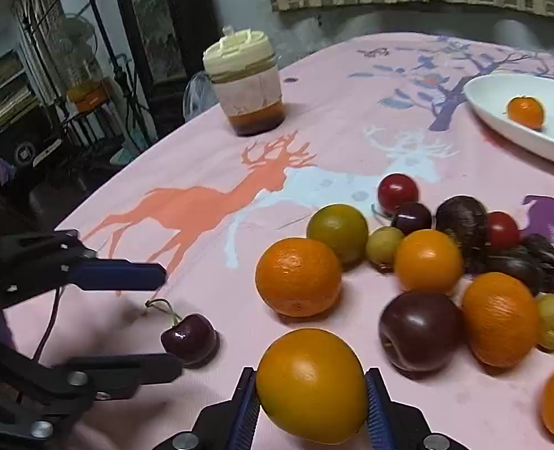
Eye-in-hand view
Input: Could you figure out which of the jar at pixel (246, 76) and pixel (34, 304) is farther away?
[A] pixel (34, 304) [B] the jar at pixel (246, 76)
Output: [B] the jar at pixel (246, 76)
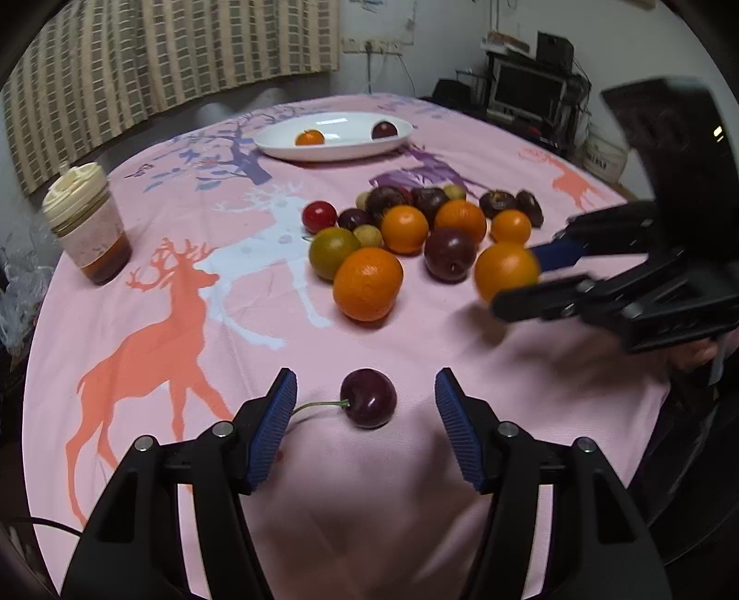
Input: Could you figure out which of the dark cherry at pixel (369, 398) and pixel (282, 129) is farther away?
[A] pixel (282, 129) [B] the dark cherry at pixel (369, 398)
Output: [A] pixel (282, 129)
